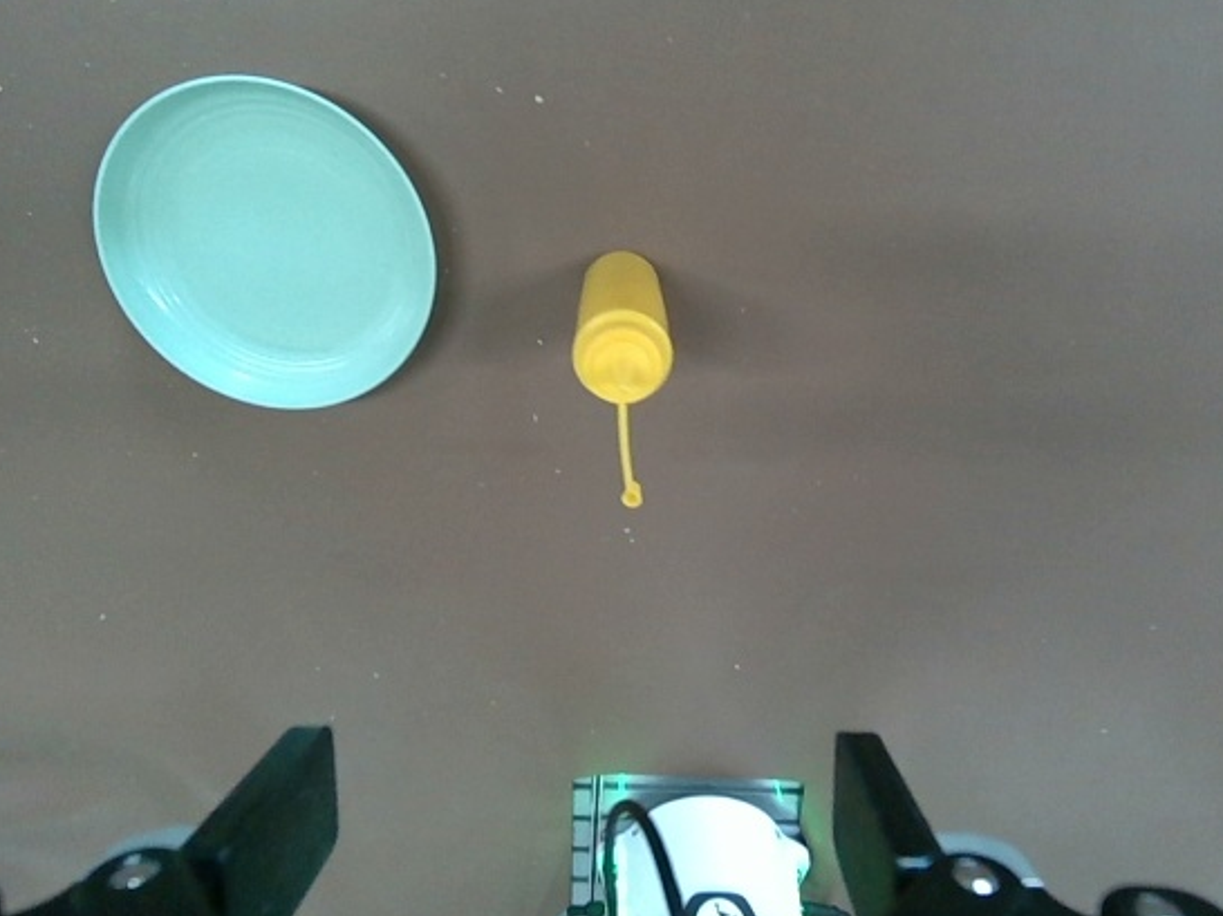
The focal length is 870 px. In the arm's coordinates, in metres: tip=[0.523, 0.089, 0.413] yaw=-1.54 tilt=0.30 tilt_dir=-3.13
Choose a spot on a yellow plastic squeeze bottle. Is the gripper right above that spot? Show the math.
Yellow plastic squeeze bottle: at (623, 354)
Going straight down, the gripper lands at: (622, 334)
Offset right in the image ≈ 0.001 m
Offset up in the image ≈ -0.009 m
Image right, in the arm's axes = (cos(yaw), sin(yaw)) = (cos(-1.54), sin(-1.54)) = (0.031, -1.000)
Image up, in the arm's axes = (-sin(yaw), cos(yaw)) = (1.000, 0.031)
Move = offset right × image right + offset up × image up = 0.001 × (0.031, -1.000) + (-0.009) × (1.000, 0.031) = (-0.009, -0.001) m
New position = tip + move = (0.523, 0.089) + (-0.009, -0.001) = (0.514, 0.088) m
Length of the move = √((-0.009)² + (-0.001)²) = 0.009 m
Lined up (within 0.02 m)? 0.009 < 0.02, so yes
